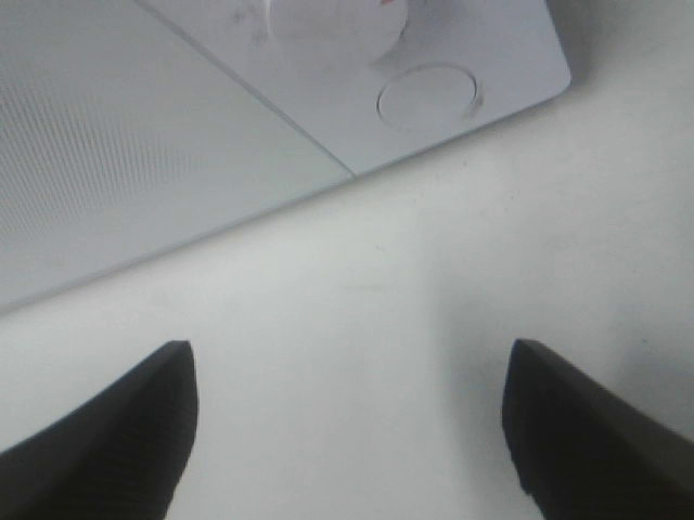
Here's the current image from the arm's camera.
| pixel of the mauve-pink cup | Mauve-pink cup not visible. |
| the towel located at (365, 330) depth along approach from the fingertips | Not visible. |
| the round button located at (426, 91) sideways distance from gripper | 29 mm to the right. |
